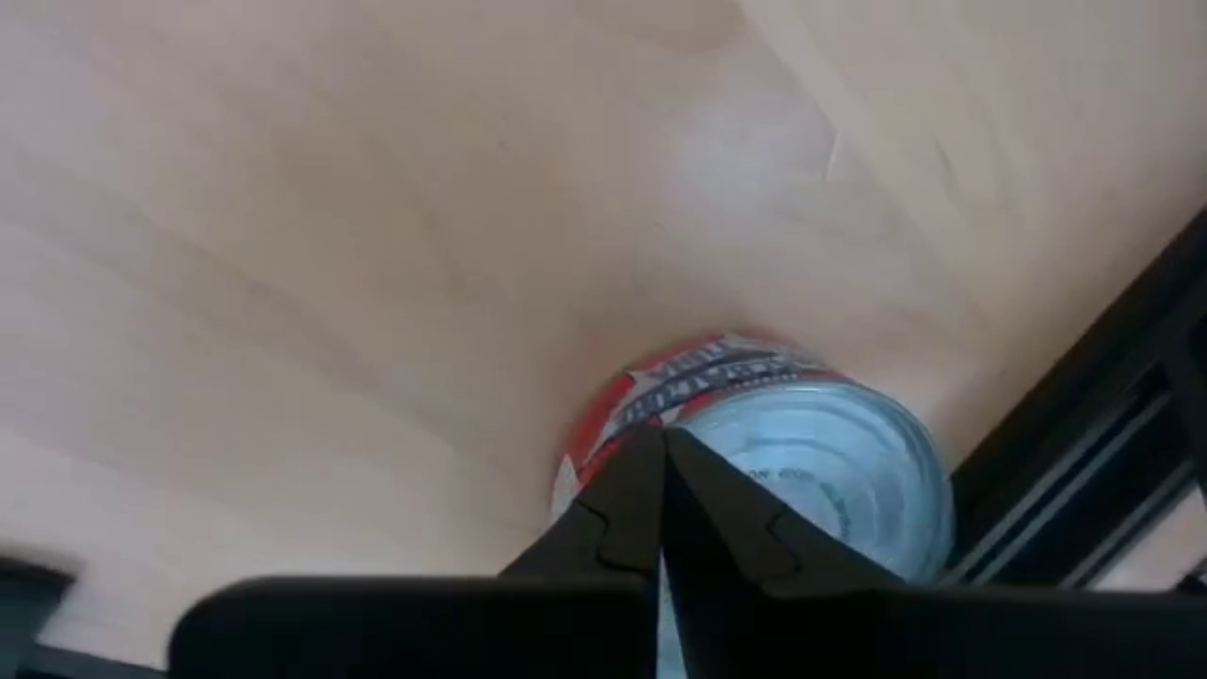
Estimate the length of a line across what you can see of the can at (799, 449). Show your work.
Actual span ≈ 8.0 cm
Edge pixels: (584, 411), (944, 475)
Span in pixels = √((944 − 584)² + (475 − 411)²) = 366 px
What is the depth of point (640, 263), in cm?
12.8
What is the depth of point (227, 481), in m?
0.12
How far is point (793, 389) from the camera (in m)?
0.12
